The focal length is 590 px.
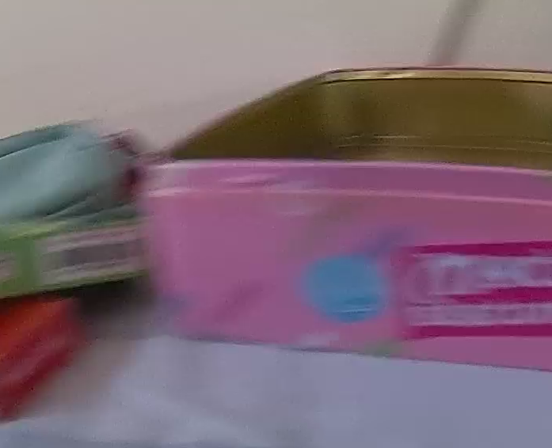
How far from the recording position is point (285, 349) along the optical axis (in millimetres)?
185

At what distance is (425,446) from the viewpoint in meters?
0.130

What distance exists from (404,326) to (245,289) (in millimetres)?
53

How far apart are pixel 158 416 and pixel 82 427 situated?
2.3cm

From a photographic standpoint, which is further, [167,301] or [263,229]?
[167,301]

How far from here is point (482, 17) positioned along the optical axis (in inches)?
16.45

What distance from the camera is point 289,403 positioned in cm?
15.1

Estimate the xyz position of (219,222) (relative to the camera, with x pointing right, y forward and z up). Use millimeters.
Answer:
(-18, 184, 1)

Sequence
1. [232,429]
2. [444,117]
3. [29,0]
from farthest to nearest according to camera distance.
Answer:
1. [29,0]
2. [444,117]
3. [232,429]

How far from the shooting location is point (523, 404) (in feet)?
0.452

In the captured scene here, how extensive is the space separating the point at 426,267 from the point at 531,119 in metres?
0.292

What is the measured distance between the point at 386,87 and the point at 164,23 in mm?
189

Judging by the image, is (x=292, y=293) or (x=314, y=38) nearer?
(x=292, y=293)

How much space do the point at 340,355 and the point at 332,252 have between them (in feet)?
0.101

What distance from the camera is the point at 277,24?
17.79 inches

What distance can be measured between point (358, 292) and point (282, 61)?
0.328m

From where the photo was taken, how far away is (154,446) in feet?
0.467

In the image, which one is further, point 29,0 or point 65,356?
point 29,0

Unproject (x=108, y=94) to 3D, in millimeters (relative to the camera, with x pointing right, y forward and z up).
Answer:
(-146, 499, 119)

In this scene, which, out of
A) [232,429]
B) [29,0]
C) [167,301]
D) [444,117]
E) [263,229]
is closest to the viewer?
[232,429]

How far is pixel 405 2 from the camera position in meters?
0.426

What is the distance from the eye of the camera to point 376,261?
0.550 feet

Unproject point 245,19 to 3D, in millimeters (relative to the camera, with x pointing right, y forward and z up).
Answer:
(-25, 454, 167)
